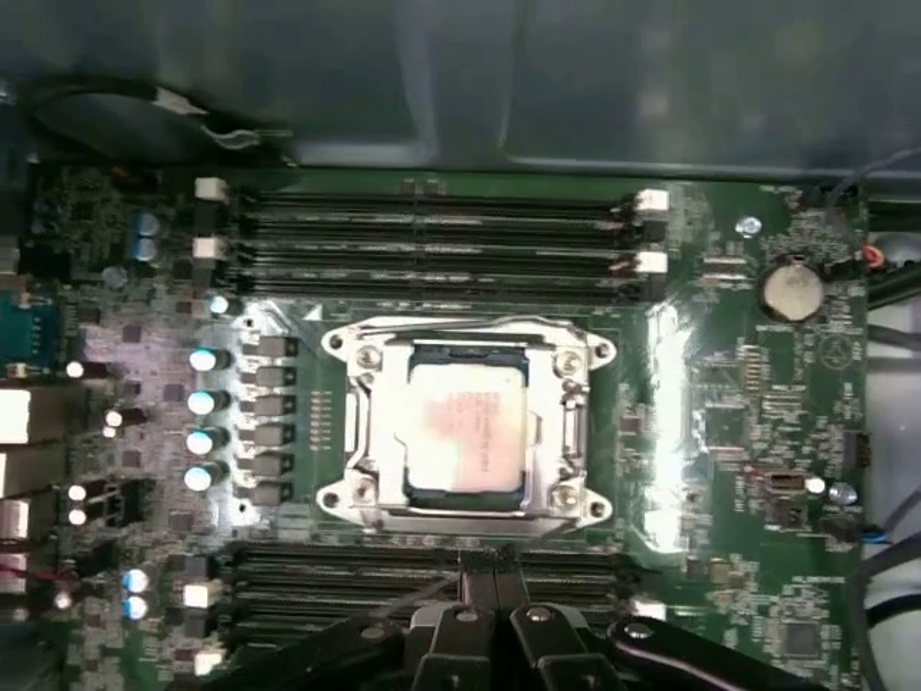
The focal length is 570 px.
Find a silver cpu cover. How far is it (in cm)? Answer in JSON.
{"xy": [468, 409], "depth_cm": 19.5}
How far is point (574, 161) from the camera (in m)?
0.198
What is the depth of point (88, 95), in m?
0.154
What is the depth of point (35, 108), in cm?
15.2
